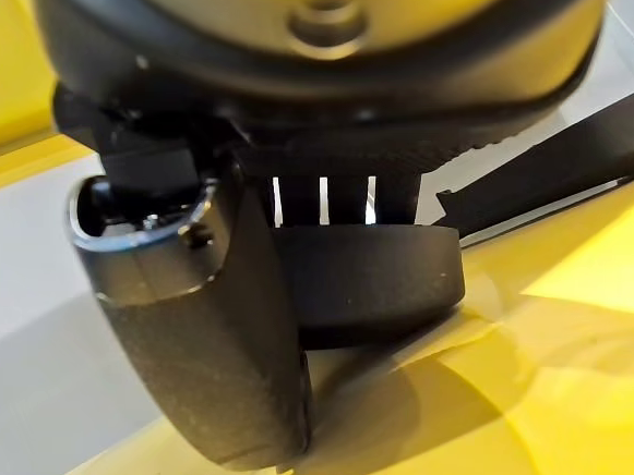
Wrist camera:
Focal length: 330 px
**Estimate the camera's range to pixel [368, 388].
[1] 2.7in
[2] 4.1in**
2

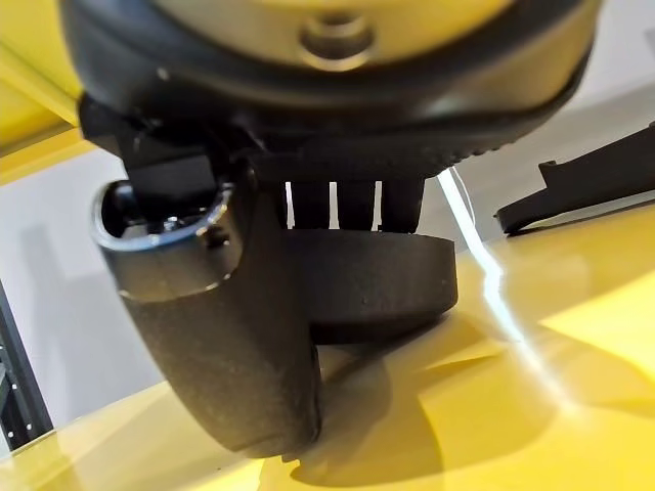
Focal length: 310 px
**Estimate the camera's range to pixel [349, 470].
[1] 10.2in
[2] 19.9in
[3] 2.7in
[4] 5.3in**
3

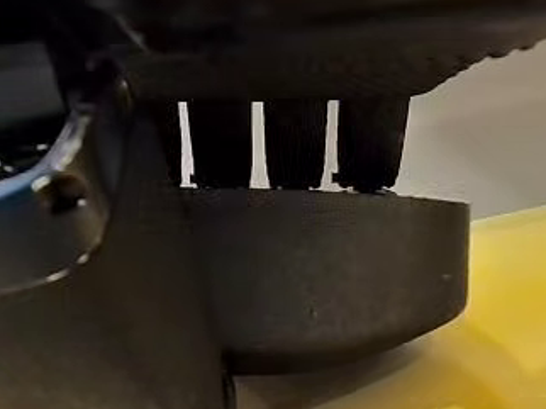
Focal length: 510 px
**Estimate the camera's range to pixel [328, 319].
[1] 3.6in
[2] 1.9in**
1

